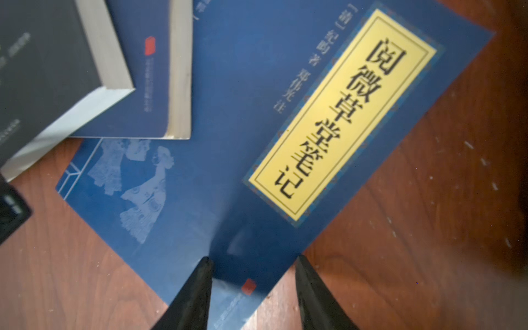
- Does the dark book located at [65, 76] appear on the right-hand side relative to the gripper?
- No
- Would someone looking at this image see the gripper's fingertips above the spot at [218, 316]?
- Yes
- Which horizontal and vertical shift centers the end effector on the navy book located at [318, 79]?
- Right: 0.028 metres and up: 0.082 metres
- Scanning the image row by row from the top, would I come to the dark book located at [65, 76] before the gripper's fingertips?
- Yes
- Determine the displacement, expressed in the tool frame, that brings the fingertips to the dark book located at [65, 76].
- Left: 0.083 metres, up: 0.084 metres and forward: 0.023 metres
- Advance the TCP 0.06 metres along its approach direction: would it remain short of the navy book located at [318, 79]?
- No
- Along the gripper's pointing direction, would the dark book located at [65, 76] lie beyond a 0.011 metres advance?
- Yes
